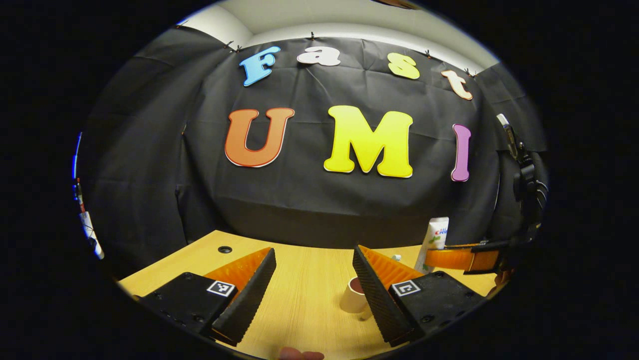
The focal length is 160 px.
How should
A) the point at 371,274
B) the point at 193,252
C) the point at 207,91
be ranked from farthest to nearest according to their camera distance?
the point at 207,91
the point at 193,252
the point at 371,274

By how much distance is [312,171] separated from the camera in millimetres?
553

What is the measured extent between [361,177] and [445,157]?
1.352 feet

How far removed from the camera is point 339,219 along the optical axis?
540 mm

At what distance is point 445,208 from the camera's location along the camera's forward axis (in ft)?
1.713

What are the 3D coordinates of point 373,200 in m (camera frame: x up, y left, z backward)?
(-0.067, -0.196, -0.534)

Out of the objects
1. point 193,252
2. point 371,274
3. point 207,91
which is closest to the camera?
point 371,274

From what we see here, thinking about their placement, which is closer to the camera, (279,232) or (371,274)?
(371,274)

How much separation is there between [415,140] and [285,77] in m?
0.639

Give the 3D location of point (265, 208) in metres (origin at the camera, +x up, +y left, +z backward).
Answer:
(-0.099, 0.187, -0.547)

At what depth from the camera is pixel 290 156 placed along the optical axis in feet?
1.835

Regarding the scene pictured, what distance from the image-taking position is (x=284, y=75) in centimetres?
56.2

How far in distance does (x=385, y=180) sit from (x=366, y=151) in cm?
13.6

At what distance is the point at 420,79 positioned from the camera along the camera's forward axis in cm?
51.4

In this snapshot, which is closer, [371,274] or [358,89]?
[371,274]

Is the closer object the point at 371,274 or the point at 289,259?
the point at 371,274

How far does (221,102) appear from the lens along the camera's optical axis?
0.536m

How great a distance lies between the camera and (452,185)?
0.516 metres

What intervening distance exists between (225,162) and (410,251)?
83.6cm

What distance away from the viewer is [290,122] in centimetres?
56.8

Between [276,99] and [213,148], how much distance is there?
13.64 inches

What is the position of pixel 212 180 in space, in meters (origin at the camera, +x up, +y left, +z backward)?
(0.014, 0.419, -0.540)

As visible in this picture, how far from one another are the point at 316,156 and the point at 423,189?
446 mm
